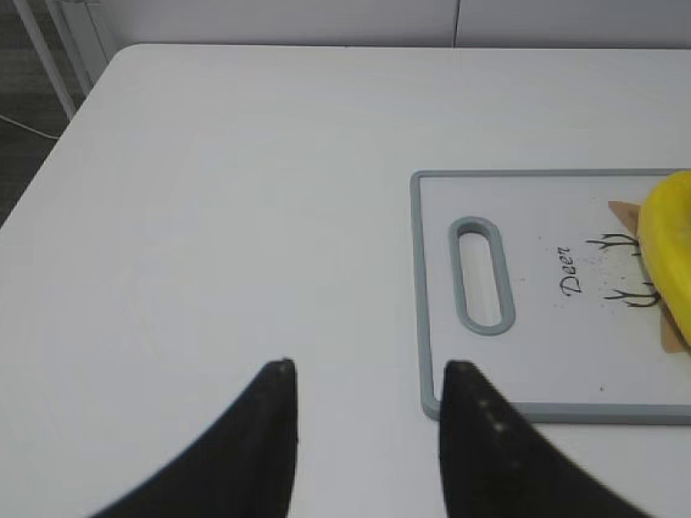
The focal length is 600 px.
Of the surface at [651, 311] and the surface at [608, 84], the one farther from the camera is the surface at [608, 84].
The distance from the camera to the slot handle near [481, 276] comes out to 44 cm.
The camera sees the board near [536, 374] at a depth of 38 cm.
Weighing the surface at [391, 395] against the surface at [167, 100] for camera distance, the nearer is the surface at [391, 395].
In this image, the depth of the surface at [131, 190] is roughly 52 cm.
